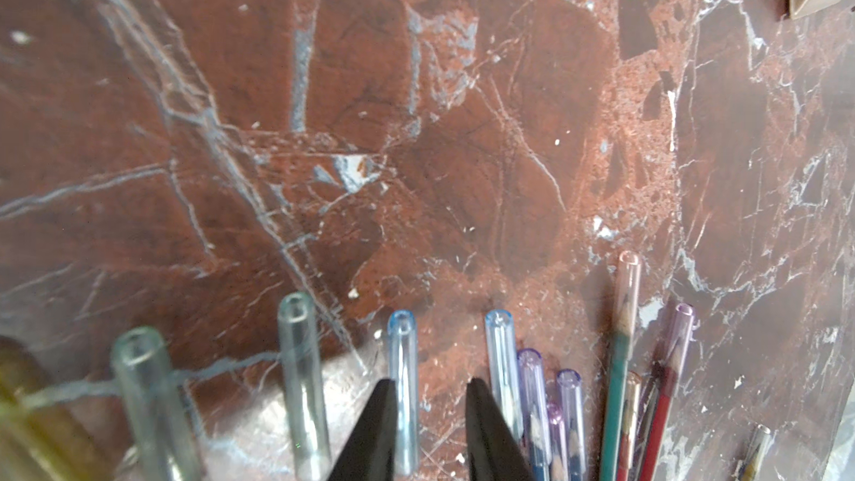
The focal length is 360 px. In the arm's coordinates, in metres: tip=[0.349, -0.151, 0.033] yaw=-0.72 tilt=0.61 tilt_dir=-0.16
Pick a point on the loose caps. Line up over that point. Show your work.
Loose caps: pixel (301, 390)
Going straight down, the gripper lands at: (398, 359)
Error right in the image ≈ -0.028 m
Error up in the image ≈ -0.001 m
Image right, in the arm's axes = (cos(yaw), sin(yaw)) = (cos(-0.72), sin(-0.72)) = (0.752, -0.659)
Image up, in the arm's axes = (-sin(yaw), cos(yaw)) = (0.659, 0.752)
Move = error right × image right + error up × image up = -0.028 × (0.752, -0.659) + (-0.001) × (0.659, 0.752) = (-0.022, 0.018) m
Goal = tip + move = (0.349, -0.151) + (-0.022, 0.018) = (0.327, -0.133) m
Length of the move = √((-0.022)² + 0.018²) = 0.028 m
Already lined up (within 0.02 m)? 0.028 ≥ 0.02, so no
